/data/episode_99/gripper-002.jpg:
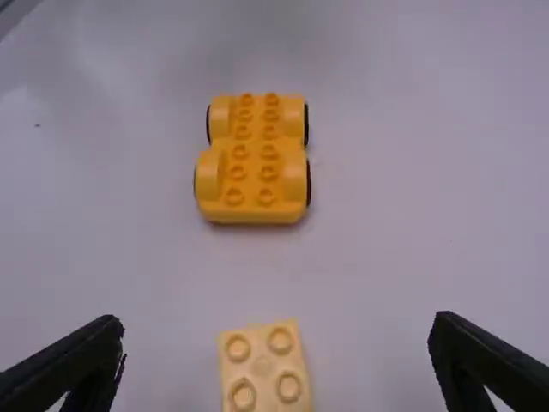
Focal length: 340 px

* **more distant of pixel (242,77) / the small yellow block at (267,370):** pixel (242,77)
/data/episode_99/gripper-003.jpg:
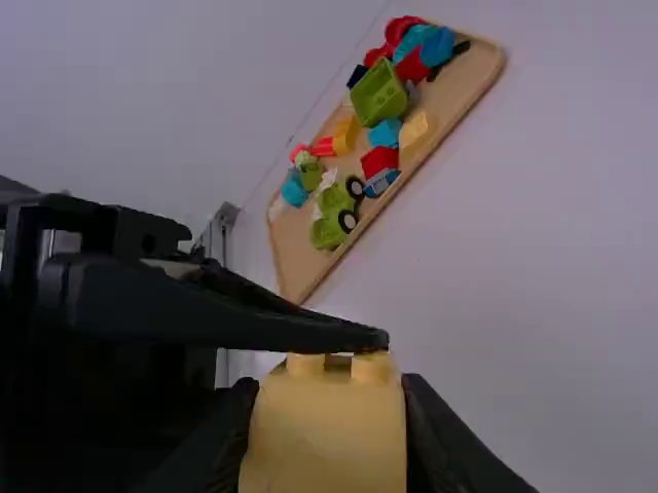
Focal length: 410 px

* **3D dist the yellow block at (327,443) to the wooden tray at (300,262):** 47.6 cm
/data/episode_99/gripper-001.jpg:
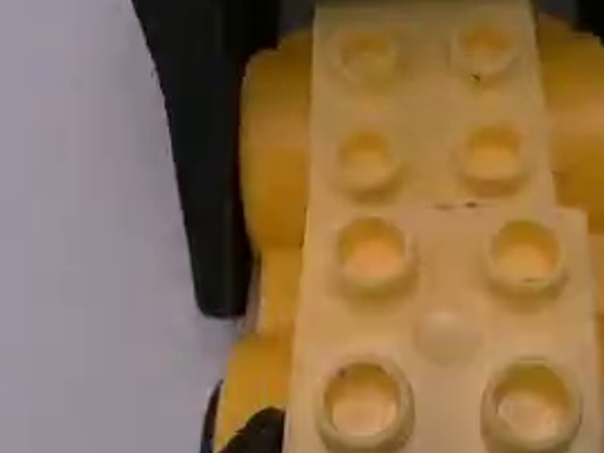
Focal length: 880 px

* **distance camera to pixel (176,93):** 12.6 cm
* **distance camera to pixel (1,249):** 16.6 cm
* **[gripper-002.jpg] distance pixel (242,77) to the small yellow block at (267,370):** 22.2 cm
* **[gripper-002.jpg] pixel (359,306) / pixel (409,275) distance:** 3.1 cm
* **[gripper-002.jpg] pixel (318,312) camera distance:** 15.4 cm
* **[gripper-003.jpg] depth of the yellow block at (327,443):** 7.7 cm
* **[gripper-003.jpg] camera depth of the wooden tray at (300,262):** 55.1 cm
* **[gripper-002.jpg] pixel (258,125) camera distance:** 20.1 cm
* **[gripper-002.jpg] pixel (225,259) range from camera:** 17.1 cm
